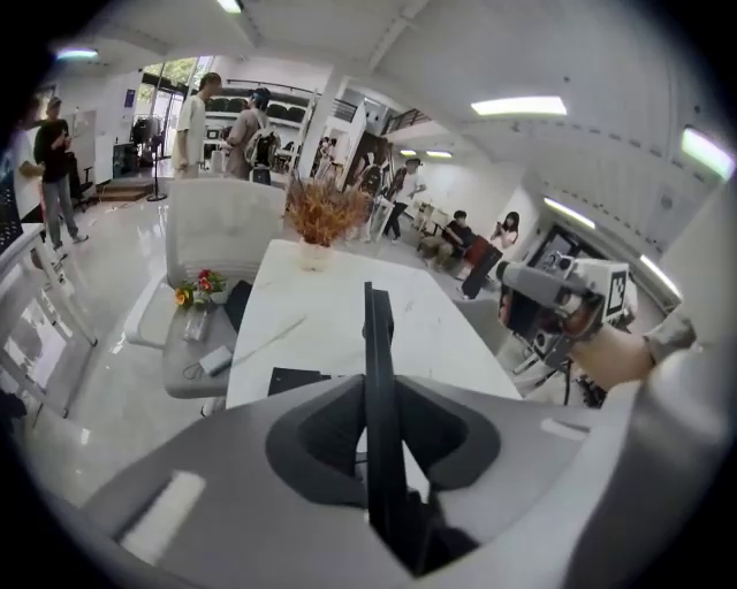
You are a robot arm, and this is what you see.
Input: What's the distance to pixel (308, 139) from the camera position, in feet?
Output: Around 7.2 feet.
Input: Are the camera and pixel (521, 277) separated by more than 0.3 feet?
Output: yes
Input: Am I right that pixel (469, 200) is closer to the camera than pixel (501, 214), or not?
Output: no
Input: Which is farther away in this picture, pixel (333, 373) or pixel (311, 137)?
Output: Pixel (311, 137), it's more distant.
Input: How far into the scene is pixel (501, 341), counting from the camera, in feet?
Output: It's about 2.2 feet away.
